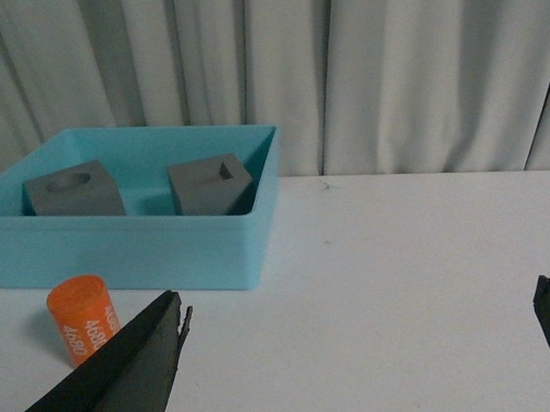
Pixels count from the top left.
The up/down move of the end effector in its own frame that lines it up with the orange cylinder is 7.4 in down.
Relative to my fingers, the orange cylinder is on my left.
